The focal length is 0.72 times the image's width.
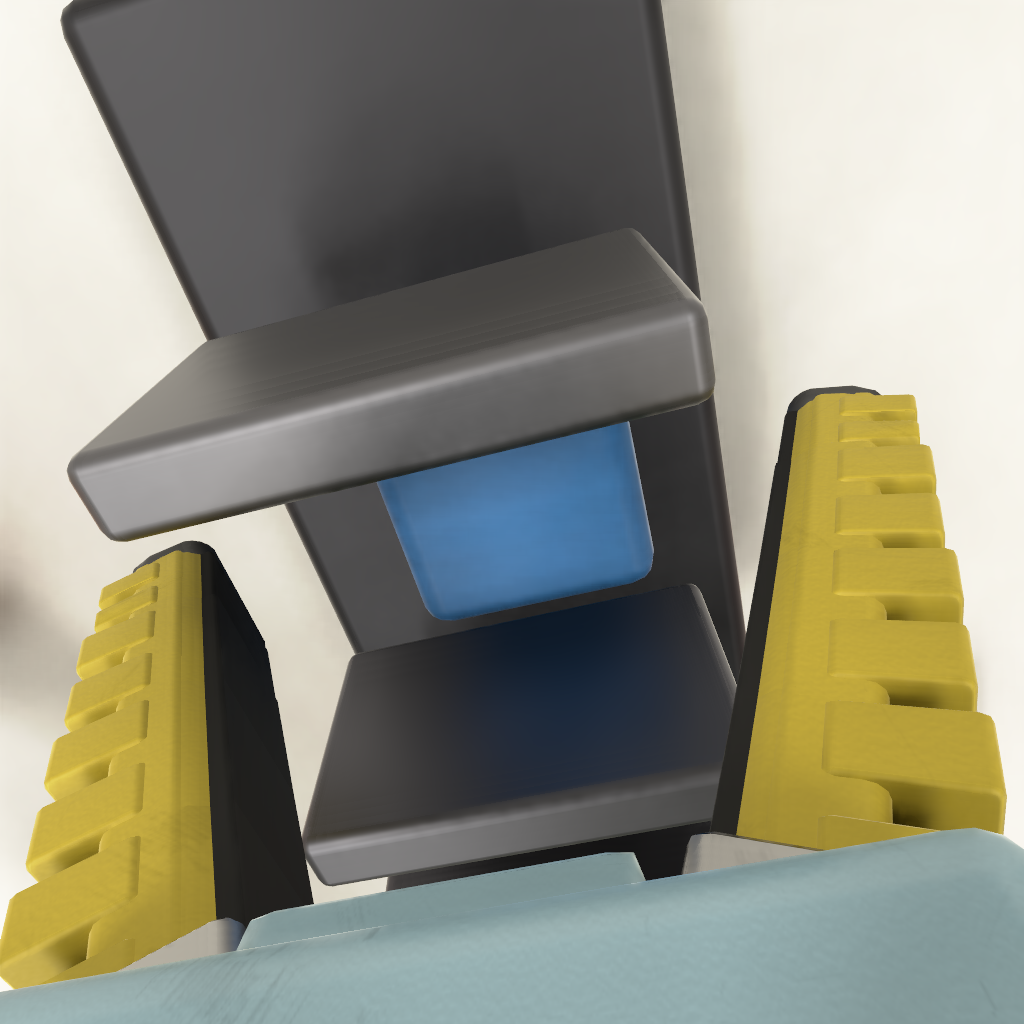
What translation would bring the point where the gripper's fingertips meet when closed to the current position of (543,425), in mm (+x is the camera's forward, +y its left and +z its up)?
(-45, -6, 15)

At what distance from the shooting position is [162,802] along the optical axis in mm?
81

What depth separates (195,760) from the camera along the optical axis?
0.288 feet

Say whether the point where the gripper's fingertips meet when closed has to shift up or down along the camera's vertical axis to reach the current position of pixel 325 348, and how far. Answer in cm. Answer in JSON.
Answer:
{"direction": "up", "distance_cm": 2.9}

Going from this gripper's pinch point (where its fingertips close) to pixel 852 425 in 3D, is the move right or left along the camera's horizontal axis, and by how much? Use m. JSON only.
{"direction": "right", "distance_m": 0.052}

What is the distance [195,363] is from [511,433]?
0.065 m

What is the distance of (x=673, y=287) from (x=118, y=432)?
77 mm

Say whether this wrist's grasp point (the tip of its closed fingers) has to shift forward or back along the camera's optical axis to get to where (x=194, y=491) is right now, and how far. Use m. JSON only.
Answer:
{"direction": "back", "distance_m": 0.041}

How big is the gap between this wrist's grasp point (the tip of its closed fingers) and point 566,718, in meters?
0.038

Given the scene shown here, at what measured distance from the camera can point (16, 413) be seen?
0.246 metres

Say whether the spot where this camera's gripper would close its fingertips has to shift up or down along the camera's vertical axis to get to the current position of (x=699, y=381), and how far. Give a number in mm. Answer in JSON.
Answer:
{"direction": "up", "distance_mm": 21}

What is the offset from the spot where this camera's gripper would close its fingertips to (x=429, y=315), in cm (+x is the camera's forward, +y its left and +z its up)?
(-2.6, 1.1, 3.4)

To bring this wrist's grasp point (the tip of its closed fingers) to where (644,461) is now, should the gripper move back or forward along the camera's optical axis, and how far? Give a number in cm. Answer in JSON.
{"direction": "forward", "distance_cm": 5.8}

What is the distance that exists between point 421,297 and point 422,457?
0.136 ft

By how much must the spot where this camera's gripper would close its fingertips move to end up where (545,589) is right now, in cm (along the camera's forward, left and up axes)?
(1.9, -0.9, -1.2)

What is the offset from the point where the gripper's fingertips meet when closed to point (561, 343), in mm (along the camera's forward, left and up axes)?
(-50, -8, 25)

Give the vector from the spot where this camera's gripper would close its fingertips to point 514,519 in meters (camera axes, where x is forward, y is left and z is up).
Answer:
(0.010, -0.002, 0.003)

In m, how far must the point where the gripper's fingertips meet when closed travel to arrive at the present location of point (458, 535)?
0.015

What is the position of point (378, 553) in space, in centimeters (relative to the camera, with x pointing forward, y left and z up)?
(21.2, 3.8, -1.2)

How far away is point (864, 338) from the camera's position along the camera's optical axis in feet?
0.775
